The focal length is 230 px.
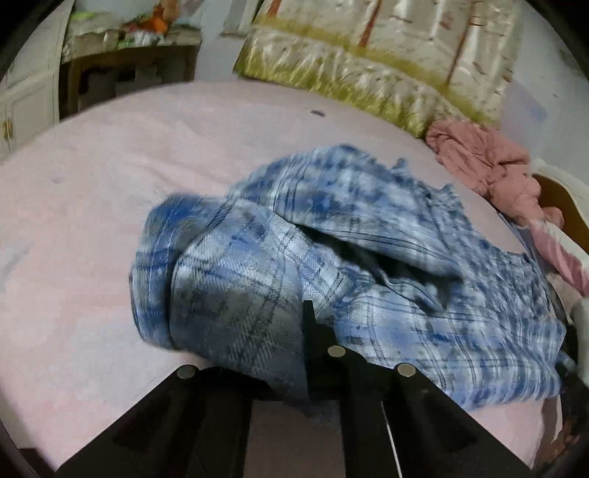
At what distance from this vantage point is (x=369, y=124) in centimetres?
79.2

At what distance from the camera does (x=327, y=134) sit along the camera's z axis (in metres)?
0.514

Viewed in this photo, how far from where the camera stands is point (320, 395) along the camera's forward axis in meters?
0.068

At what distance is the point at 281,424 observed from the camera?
10.4 cm

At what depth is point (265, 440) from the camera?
0.307 ft

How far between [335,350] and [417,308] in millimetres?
132

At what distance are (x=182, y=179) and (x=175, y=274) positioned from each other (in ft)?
0.618

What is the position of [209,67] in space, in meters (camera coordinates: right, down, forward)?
(-0.568, -1.211, 1.082)

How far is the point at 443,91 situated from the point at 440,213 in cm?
104.7

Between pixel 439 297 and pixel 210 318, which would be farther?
pixel 439 297

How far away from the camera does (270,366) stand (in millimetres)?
72

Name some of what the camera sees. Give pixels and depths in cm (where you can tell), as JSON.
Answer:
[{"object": "blue plaid shirt", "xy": [331, 257], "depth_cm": 18.0}, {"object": "pink bed", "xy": [92, 220]}]

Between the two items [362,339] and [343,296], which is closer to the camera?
[362,339]

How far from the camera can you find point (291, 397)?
0.070 meters

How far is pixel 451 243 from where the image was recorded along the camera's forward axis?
296 millimetres

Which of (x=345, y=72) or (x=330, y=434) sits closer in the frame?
(x=330, y=434)

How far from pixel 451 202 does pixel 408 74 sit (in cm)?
92.1

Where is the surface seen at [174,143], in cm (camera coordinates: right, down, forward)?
(-18.5, -16.0, 28.8)
